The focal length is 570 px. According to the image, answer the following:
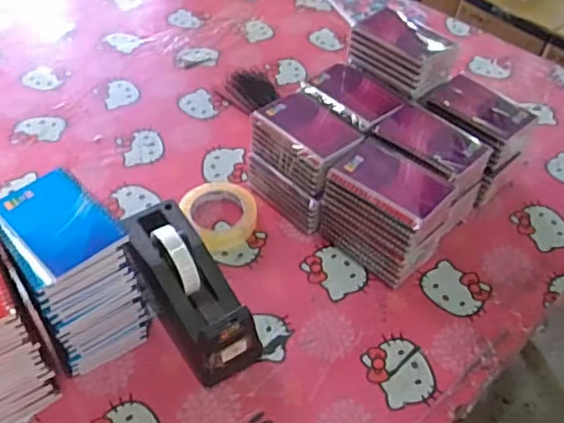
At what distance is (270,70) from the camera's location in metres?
1.040

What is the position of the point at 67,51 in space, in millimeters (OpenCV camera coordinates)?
(-404, -301, 1072)

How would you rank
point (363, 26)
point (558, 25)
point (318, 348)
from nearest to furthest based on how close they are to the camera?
point (318, 348) < point (363, 26) < point (558, 25)

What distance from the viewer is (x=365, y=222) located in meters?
0.707

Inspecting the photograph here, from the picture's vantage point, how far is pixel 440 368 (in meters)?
0.657

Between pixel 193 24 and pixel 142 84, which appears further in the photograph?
pixel 193 24

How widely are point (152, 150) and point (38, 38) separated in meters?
0.422

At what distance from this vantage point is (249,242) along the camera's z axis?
77.2cm

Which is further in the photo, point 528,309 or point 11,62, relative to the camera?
point 11,62

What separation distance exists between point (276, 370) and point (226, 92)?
519 millimetres

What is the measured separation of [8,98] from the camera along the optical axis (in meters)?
0.963

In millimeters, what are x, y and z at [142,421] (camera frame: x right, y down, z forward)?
(-148, 223, 603)

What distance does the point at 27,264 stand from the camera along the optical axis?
0.547m

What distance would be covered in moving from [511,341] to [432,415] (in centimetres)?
14.1

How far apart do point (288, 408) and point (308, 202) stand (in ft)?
0.862

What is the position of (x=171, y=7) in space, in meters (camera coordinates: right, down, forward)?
(-0.231, -0.426, 1.192)

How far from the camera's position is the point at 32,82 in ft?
3.288

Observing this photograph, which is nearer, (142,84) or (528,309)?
(528,309)

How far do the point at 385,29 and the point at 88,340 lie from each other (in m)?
0.571

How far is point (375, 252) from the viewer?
2.350 feet

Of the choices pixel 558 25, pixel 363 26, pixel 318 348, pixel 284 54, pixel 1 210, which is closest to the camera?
pixel 1 210

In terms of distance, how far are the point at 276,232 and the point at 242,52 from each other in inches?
17.46

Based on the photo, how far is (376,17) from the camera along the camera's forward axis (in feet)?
2.756
